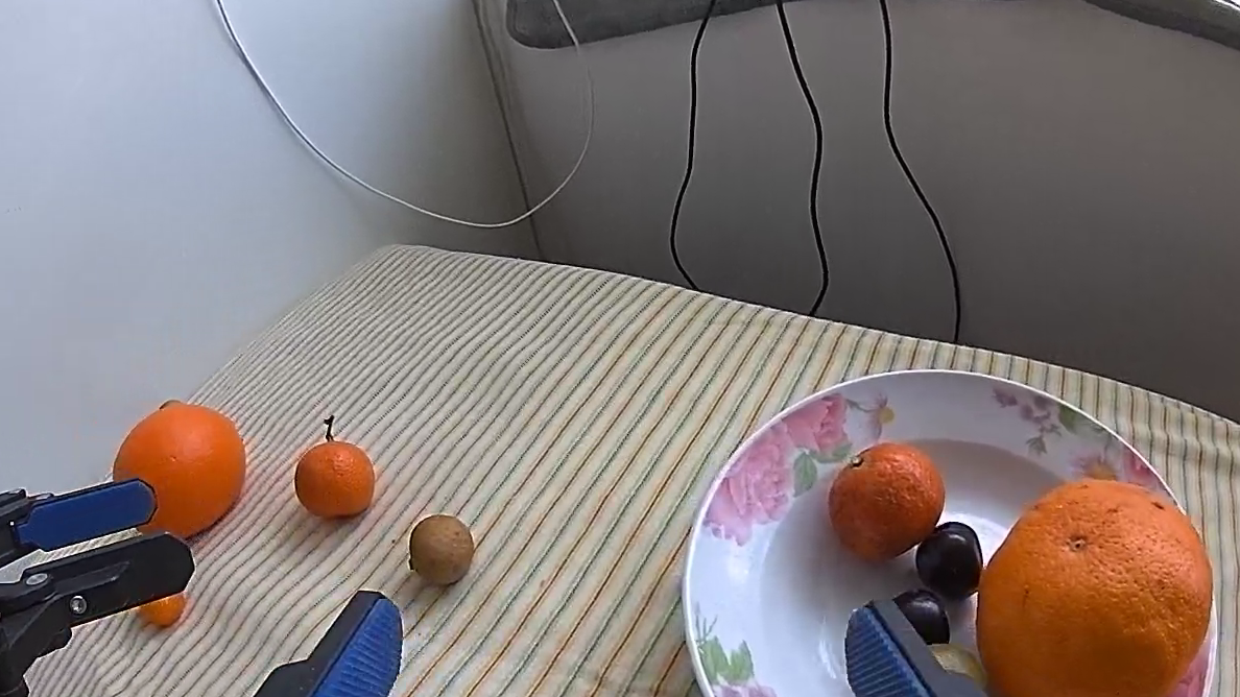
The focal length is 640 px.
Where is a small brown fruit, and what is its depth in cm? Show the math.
Pixel: (444, 547)
Edges: (442, 515), (442, 585)
Size in the image = 585 - 515 = 70 px
True size ~ 2.6 cm
Distance = focal length * true size / size in the image = 640 * 2.6 / 70 = 23.8 cm
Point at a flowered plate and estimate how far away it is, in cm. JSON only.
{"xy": [773, 590], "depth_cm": 19.3}
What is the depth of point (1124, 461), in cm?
17.8
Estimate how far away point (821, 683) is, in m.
0.173
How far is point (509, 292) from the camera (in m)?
0.383
